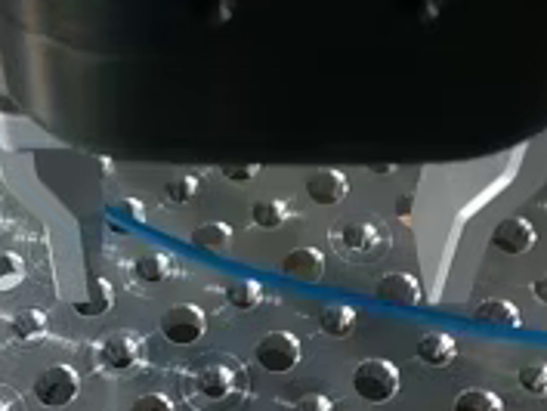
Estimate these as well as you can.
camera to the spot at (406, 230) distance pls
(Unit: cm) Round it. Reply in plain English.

In camera coordinates, the spot at (406, 230) has a depth of 20 centimetres.

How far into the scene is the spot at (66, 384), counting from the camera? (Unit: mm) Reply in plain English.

Looking through the camera, the spot at (66, 384) is about 190 millimetres away.

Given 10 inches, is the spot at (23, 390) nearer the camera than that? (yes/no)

yes

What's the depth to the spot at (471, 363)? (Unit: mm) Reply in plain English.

The z-distance from the camera to the spot at (471, 363) is 191 millimetres.

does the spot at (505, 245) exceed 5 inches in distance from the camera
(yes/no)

yes

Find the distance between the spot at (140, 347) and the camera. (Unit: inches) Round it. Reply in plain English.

The camera sees the spot at (140, 347) at a depth of 7 inches.

